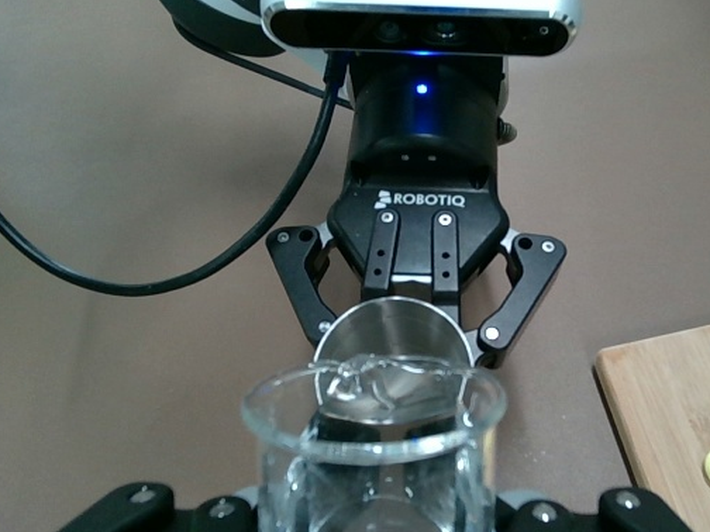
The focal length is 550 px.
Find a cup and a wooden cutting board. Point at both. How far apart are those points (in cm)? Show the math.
Cup: pixel (378, 497), depth ≈ 11.7 cm
Wooden cutting board: pixel (683, 391), depth ≈ 30.8 cm
Gap across the image ≈ 15.5 cm
Depth gap = 30.8 − 11.7 = 19.1 cm
Distance = √(gap across the image² + depth gap²) = √(15.5² + 19.1²) = 24.6 cm
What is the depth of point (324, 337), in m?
0.196
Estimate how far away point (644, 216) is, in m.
0.399
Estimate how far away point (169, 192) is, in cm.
46.4
